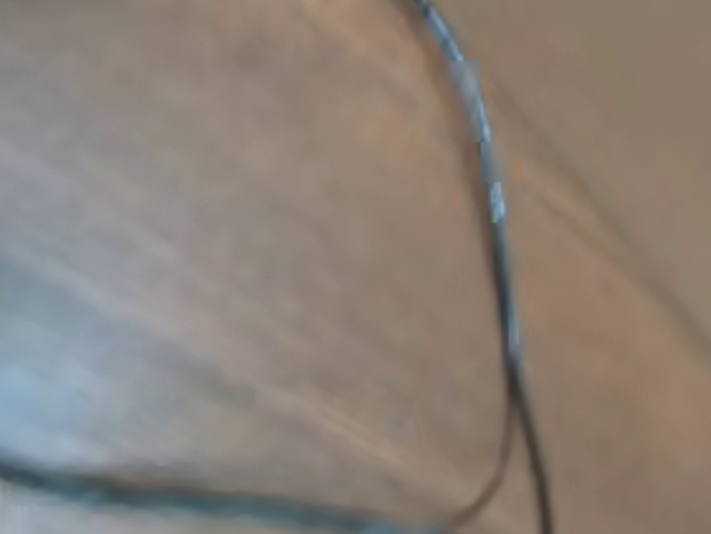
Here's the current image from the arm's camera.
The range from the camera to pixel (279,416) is 256 mm.
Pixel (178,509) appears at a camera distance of 230 mm.
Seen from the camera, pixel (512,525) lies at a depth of 338 mm.
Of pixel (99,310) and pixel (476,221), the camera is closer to pixel (99,310).
